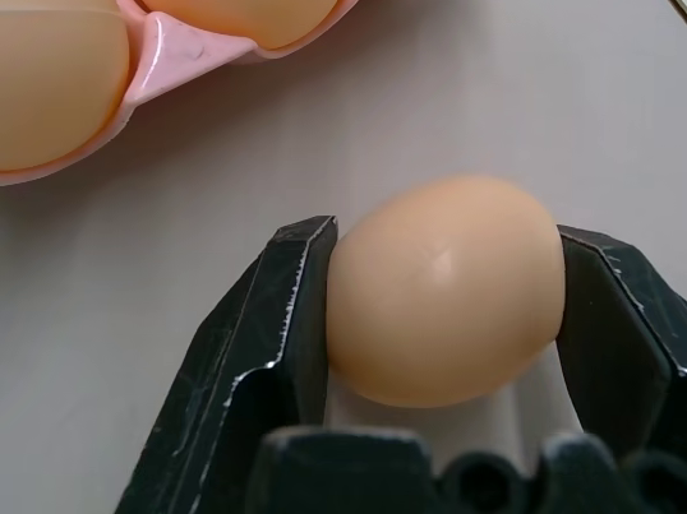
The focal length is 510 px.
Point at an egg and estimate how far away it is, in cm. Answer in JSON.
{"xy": [445, 288], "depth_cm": 7.5}
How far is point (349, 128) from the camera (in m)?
0.119
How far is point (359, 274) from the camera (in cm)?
8.0
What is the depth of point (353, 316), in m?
0.078
